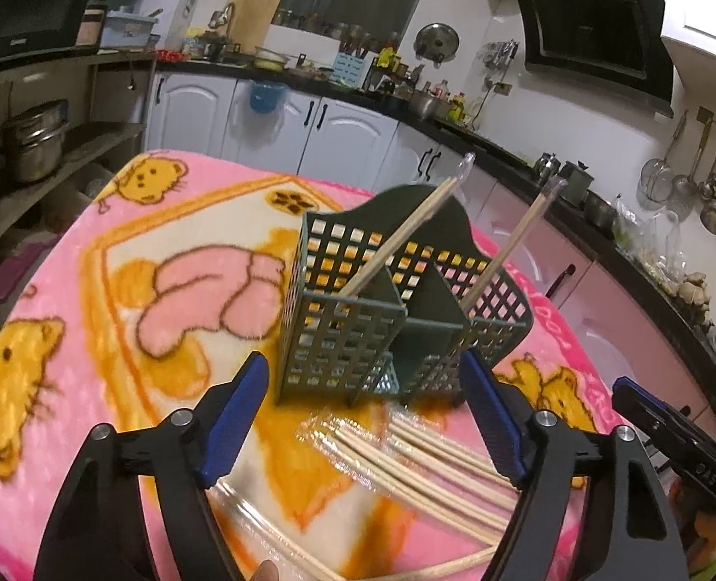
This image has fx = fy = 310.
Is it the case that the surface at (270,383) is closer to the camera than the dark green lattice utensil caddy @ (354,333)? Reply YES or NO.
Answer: NO
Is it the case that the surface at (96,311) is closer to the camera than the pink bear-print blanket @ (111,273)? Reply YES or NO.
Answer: YES
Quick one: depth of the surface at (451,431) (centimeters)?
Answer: ~24.3cm
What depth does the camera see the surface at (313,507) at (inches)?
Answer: ~6.3in
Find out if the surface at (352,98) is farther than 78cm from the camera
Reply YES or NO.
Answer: YES
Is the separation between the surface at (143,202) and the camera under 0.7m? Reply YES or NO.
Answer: YES
